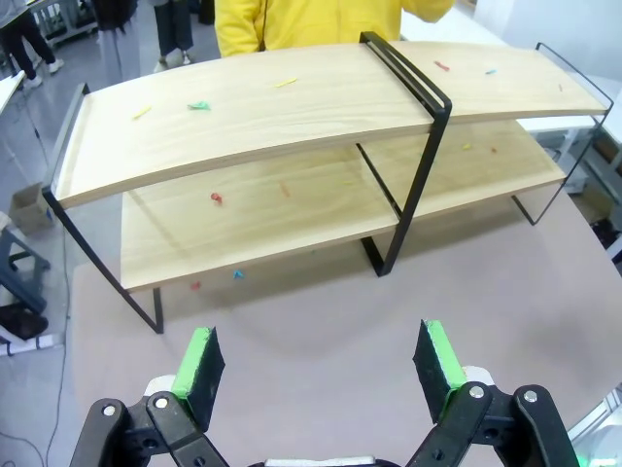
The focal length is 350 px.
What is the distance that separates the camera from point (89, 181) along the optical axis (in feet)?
0.960

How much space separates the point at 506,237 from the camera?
0.681 m

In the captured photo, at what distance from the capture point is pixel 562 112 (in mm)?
402

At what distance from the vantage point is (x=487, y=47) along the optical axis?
0.493 metres

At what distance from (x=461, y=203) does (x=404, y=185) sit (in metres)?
0.095

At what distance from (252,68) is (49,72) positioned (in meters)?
3.559

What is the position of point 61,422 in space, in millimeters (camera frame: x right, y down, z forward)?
(-986, 728, 1008)

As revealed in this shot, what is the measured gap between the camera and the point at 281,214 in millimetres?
499

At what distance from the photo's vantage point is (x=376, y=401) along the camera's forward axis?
50.4 cm

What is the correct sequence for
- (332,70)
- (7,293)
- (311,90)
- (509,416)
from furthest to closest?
(7,293), (332,70), (311,90), (509,416)

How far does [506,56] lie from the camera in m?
0.478

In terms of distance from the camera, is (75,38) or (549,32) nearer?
(549,32)

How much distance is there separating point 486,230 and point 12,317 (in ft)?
5.943

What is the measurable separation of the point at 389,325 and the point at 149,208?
17.00 inches

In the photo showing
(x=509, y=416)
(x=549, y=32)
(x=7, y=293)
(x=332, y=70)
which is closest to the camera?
(x=509, y=416)

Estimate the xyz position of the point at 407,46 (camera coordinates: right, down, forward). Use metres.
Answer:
(0.143, -0.283, 0.454)

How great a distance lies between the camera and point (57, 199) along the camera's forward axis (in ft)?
0.907

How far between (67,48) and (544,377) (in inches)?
178.76

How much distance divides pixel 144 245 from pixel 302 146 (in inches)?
11.14

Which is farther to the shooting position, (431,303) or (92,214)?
(92,214)

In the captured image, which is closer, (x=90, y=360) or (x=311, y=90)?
(x=311, y=90)

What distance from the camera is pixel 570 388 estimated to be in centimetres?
49.5

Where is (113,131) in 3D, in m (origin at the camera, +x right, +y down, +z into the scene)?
(-0.217, -0.117, 0.333)
